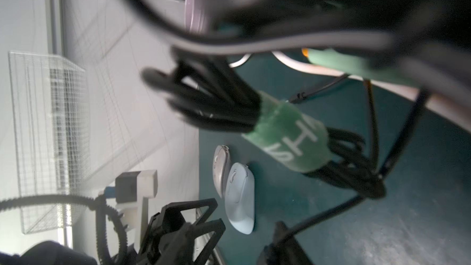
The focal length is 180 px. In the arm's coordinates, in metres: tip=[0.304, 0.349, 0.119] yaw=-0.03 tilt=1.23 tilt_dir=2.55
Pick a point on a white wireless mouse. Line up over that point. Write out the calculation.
White wireless mouse: at (240, 180)
Spot straight below the gripper: (364, 206)
Gap right in the image ≈ -0.156 m
Gap up in the image ≈ -0.008 m (measured parallel to the ground, though from here the point appears above the landing spot)
Image right, in the arm's axes = (cos(yaw), sin(yaw)) = (cos(-0.03), sin(-0.03)) = (1.000, -0.030)
Image up, in the arm's axes = (-sin(yaw), cos(yaw)) = (0.030, 1.000)
Move = gap right · image right + gap up · image up = -0.156 · (1.000, -0.030) + (-0.008) · (0.030, 1.000) = (-0.156, -0.003) m
Target = tip + move = (0.304, 0.349) + (-0.156, -0.003) = (0.148, 0.346) m
Length of the move = √((-0.156)² + (-0.003)²) = 0.156 m
Lined up to begin with (within 0.02 m)? 0.156 ≥ 0.02, so no
